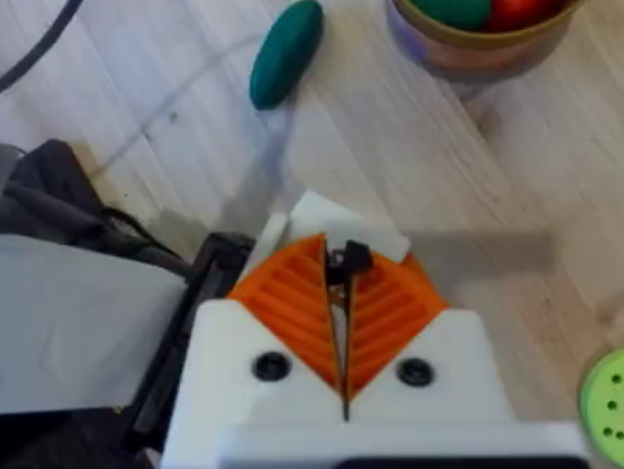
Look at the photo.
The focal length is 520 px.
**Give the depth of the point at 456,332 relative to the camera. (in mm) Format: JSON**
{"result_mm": 154}

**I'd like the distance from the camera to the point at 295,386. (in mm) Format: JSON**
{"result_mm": 131}

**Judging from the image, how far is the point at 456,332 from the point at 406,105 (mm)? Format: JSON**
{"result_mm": 278}

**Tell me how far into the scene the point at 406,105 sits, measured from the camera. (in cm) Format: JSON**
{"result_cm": 39.8}

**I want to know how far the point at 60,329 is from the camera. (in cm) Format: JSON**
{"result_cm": 18.0}

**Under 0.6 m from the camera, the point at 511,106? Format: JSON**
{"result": true}

